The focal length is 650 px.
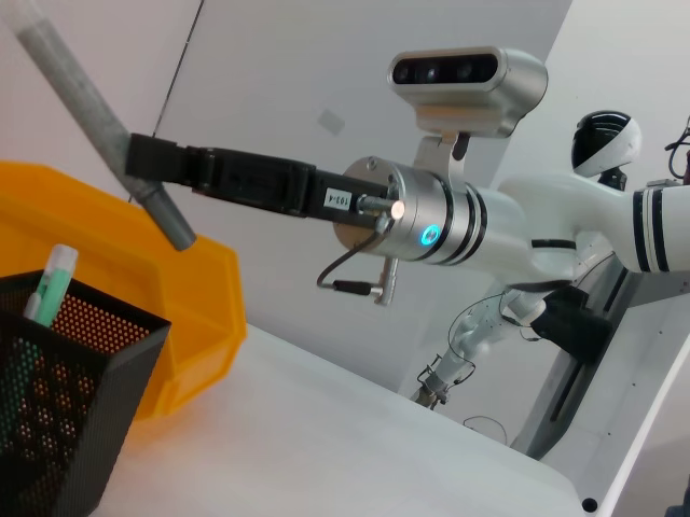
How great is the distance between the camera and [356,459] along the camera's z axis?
537 millimetres

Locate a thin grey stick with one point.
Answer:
[101,120]

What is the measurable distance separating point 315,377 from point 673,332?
1466mm

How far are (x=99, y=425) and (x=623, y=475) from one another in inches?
76.84

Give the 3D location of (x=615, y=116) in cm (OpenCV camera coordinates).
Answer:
(80.1, -41.9, 192.0)

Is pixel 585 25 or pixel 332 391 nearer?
pixel 332 391

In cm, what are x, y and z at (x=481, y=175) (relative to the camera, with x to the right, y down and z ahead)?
(16.7, -10.1, 76.8)

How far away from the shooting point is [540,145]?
2.381 meters

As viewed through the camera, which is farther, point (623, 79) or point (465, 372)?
point (623, 79)

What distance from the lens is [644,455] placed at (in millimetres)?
2649

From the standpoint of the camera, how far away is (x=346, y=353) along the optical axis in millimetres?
813

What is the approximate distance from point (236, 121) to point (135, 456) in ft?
1.578

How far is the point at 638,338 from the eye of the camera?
1854 millimetres

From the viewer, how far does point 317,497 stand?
45.3 centimetres

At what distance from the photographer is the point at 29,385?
0.273m

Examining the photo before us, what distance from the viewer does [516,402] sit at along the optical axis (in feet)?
7.553

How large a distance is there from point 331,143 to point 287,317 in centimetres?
22.0

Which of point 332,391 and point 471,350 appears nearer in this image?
point 332,391
